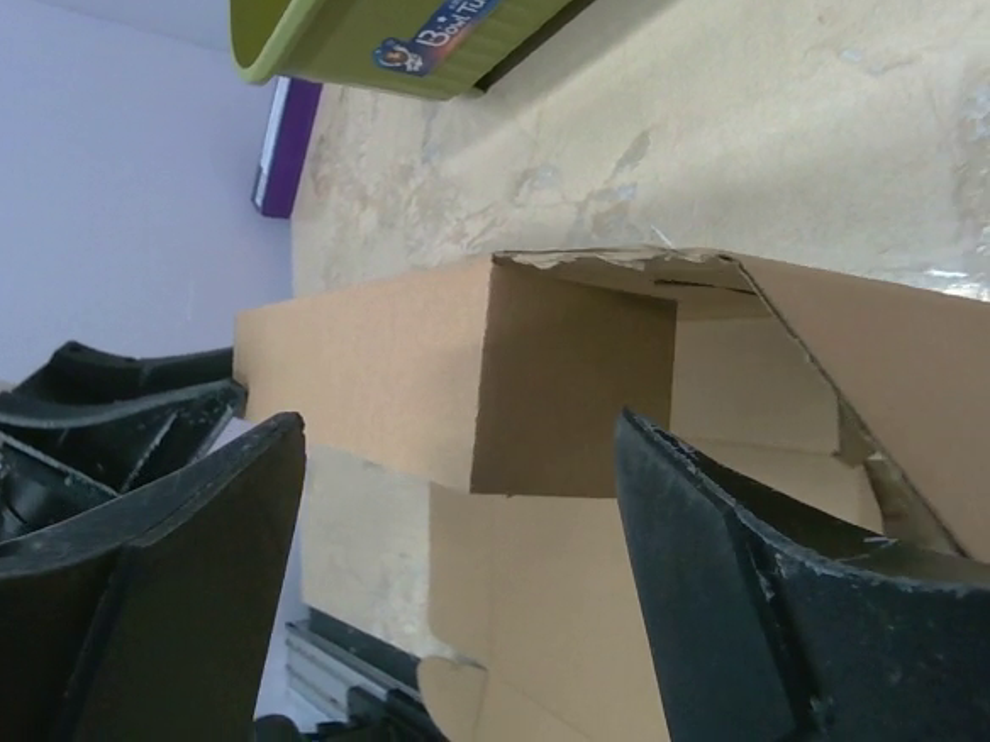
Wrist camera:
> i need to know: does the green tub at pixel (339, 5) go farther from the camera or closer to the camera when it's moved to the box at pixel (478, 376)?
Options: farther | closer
closer
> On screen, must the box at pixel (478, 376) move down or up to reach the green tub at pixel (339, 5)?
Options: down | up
up
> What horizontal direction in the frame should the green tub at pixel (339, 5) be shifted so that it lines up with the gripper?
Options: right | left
right
